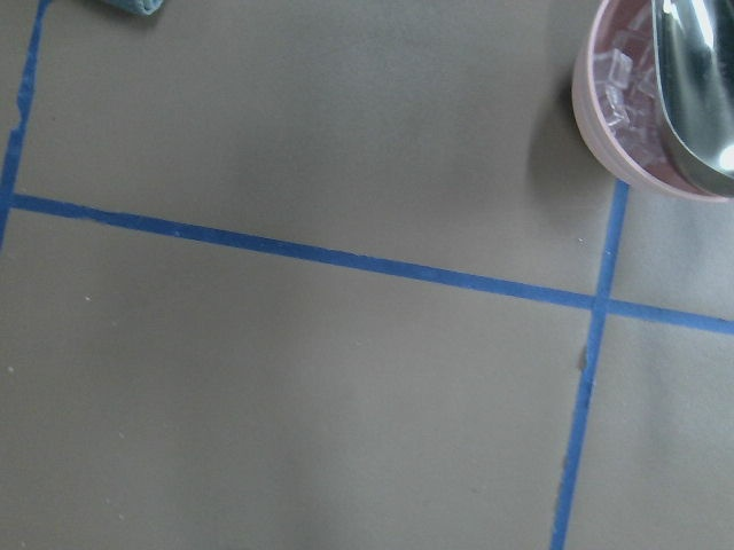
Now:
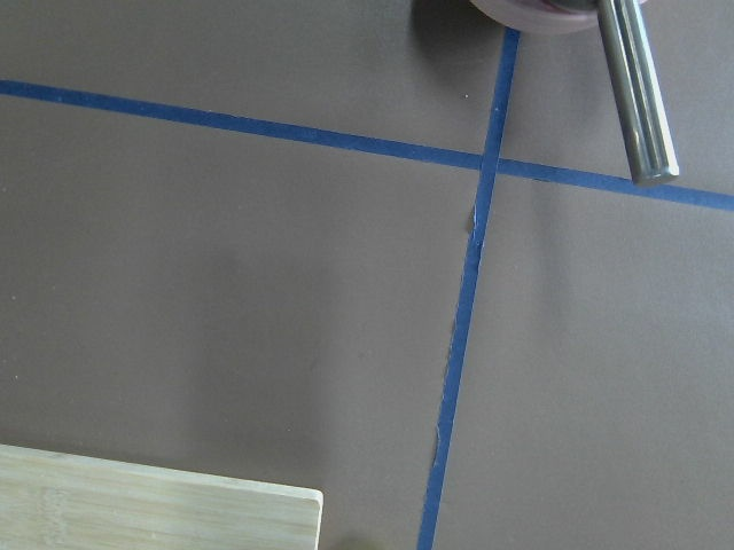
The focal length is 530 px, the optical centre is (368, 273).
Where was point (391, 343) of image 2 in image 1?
[505, 477]
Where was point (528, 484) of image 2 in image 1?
out of view
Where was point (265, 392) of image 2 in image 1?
[381, 526]
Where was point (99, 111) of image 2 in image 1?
[219, 245]
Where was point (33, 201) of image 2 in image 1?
[149, 334]
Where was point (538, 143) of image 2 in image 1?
[646, 286]
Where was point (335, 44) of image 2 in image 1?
[455, 186]
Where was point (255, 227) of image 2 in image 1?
[374, 363]
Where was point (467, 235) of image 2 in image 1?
[578, 373]
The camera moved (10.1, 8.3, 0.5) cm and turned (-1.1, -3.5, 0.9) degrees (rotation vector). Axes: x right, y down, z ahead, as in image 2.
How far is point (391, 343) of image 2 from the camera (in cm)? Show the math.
Match in image 1: (505, 477)
Lens distortion: small
Without the rotation = (505, 477) rotated by (1.1, 3.5, -0.9) degrees = (542, 467)
Parallax in x = 542 - 391 = 151 px
Pixels from centre = 542 - 368 = 174 px
Depth = (focal length · move right - pixels from centre · move ahead) / parallax = (530 · 10.1 - 174 · 0.5) / 151 = (5353 - 87) / 151 = 5266 / 151 = 34.9 cm
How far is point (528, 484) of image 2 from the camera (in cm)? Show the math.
Match in image 1: out of view, so can't triangulate
Estimated depth ≈ 35.0 cm
